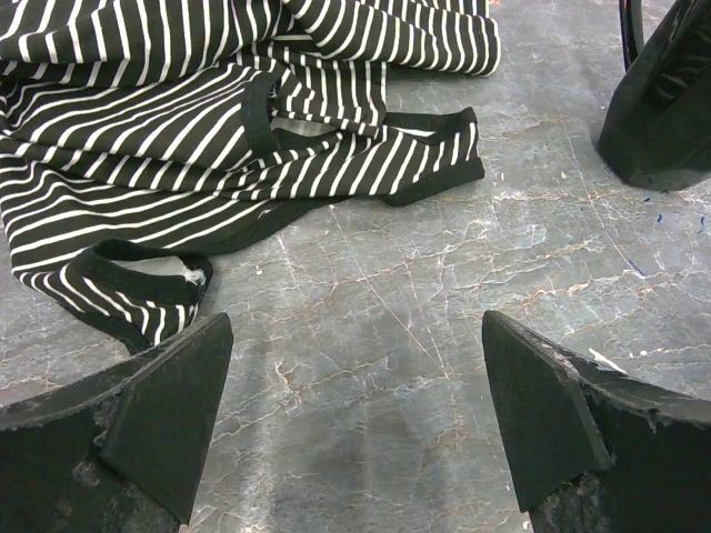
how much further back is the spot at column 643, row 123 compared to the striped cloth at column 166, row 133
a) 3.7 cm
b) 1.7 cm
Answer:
a) 3.7 cm
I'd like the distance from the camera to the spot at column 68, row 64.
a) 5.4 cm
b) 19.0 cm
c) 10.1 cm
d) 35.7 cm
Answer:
b) 19.0 cm
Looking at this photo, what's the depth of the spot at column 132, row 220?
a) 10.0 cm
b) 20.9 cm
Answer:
b) 20.9 cm
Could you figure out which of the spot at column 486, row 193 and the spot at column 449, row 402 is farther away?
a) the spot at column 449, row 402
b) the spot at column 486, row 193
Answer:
b) the spot at column 486, row 193
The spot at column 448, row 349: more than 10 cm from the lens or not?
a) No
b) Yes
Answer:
b) Yes
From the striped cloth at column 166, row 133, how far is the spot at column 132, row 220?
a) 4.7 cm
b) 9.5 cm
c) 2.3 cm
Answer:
a) 4.7 cm
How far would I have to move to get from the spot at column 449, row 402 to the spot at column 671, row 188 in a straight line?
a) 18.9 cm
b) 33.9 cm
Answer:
a) 18.9 cm
